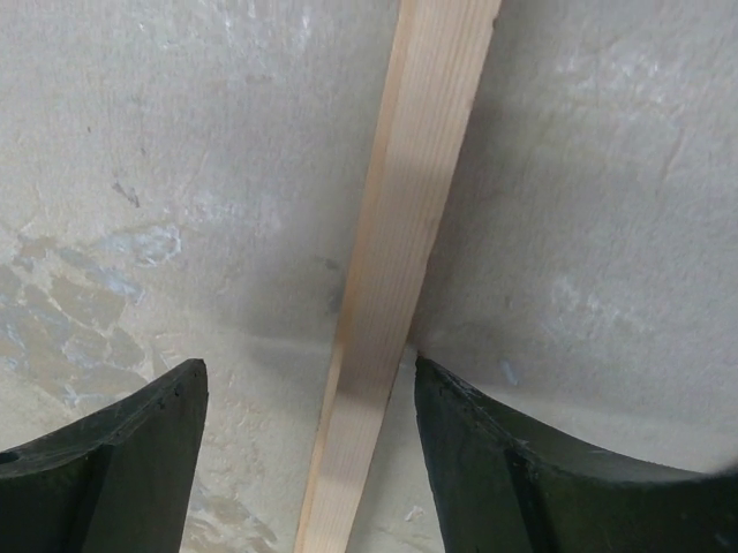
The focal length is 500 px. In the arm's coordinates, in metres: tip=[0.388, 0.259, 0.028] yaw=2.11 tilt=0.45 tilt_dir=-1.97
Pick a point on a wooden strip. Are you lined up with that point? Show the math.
Wooden strip: at (444, 29)
Spot straight below the gripper: (320, 349)
Error right in the image ≈ 0.029 m
Error up in the image ≈ 0.091 m
Image right, in the arm's axes = (cos(yaw), sin(yaw)) = (cos(2.11), sin(2.11)) = (-0.513, 0.858)
Image up, in the arm's axes = (-sin(yaw), cos(yaw)) = (-0.858, -0.513)
Move = error right · image right + error up · image up = 0.029 · (-0.513, 0.858) + 0.091 · (-0.858, -0.513) = (-0.093, -0.022) m
Goal = tip + move = (0.388, 0.259) + (-0.093, -0.022) = (0.295, 0.237) m
Length of the move = √((-0.093)² + (-0.022)²) = 0.096 m
Lined up (within 0.02 m)? 0.096 ≥ 0.02, so no
